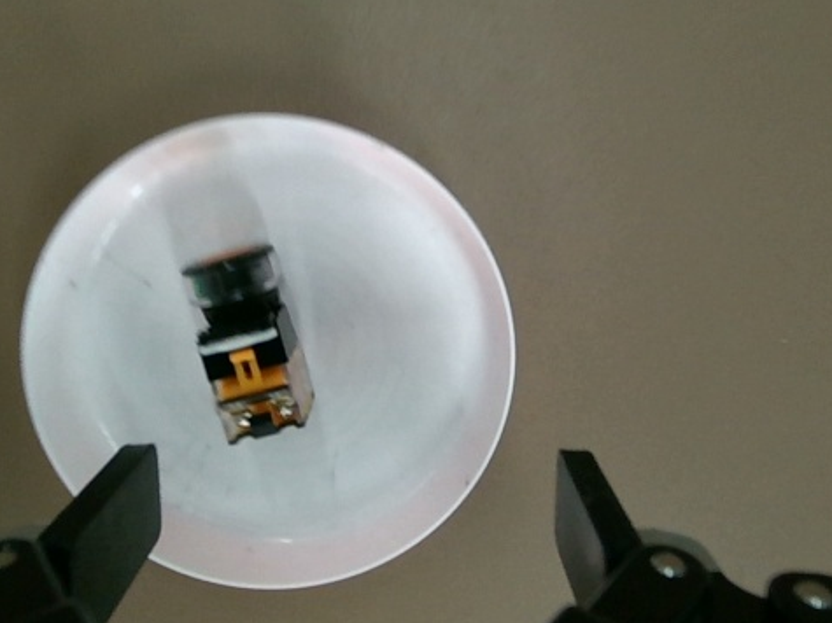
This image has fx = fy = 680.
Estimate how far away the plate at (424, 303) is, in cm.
25.9
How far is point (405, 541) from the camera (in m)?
0.27
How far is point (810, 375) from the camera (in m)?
0.29
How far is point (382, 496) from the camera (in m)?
0.28
